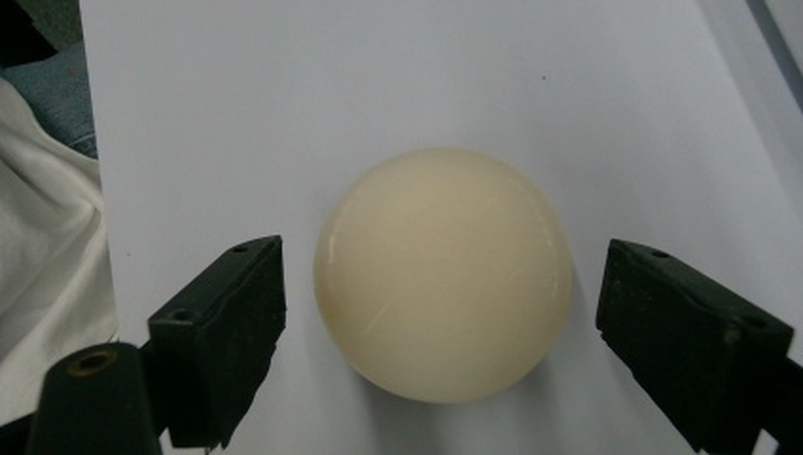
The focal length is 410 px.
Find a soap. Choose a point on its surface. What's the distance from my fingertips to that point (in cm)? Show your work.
Where the fingertips would meet: pixel (433, 259), depth: about 11.2 cm
Soap: pixel (442, 273), depth: about 9.5 cm
Ahead = object depth - fingertip depth = 9.5 - 11.2 = -1.7 cm
Right of the fingertips: about 0.1 cm
Down from the fingertips: about 0.2 cm
Distance = sqrt(ahead^2 + right^2 + down^2) = sqrt((-1.7)^2 + 0.1^2 + 0.2^2) = 1.7 cm
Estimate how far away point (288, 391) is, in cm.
12.9
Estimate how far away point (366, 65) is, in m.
0.147
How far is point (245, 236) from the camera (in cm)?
13.8
